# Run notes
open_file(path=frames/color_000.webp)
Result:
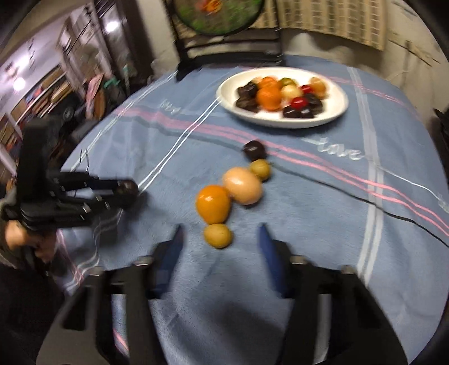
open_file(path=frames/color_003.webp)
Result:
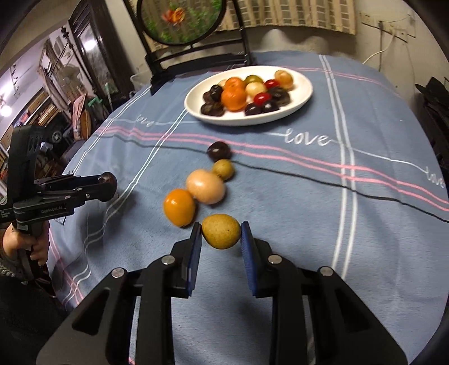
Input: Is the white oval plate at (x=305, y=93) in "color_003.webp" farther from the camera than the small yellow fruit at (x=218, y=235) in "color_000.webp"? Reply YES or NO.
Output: YES.
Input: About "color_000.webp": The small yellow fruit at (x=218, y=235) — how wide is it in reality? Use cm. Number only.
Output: 2.8
